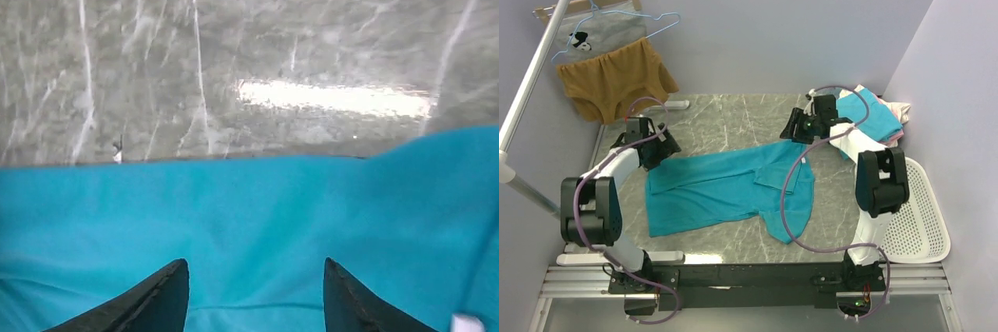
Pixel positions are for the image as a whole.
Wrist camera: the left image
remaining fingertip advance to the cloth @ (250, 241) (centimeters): 6.8
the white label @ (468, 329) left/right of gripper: right
